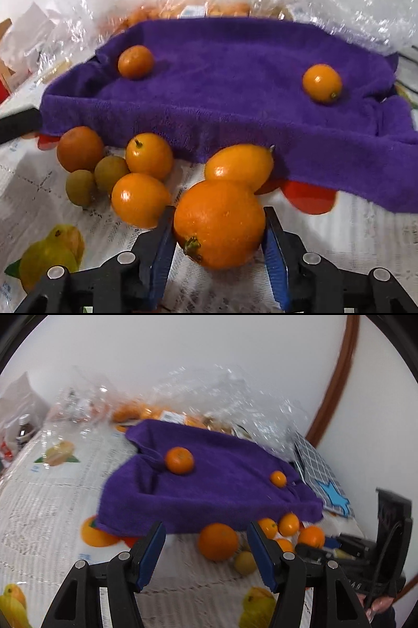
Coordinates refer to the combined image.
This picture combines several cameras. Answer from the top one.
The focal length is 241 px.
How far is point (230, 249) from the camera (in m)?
0.093
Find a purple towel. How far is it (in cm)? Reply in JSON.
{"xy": [234, 105], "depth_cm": 20.1}
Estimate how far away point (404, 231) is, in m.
0.112
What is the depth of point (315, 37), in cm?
25.0
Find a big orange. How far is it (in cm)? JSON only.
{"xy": [220, 223], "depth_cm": 9.4}
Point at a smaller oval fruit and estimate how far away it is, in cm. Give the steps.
Position in the image: (240, 163)
Opposite edges: (211, 157), (271, 173)
Span in the image = sqrt((271 - 211)^2 + (173 - 157)^2) = 62 px
Real span: about 3.6 cm
Depth = focal length * real span / span in the image = 241 * 3.6 / 62 = 14.0 cm
